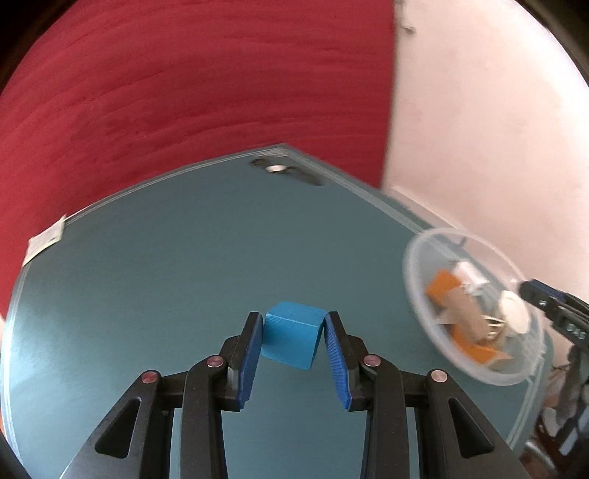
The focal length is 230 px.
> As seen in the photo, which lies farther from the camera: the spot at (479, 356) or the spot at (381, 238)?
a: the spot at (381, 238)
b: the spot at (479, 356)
a
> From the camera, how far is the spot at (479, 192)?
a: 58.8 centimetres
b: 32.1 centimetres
a
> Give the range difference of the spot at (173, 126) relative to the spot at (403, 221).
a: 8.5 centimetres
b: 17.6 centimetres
a
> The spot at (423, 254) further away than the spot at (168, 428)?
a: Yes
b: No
a
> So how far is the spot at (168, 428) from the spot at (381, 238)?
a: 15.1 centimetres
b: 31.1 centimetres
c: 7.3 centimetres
b
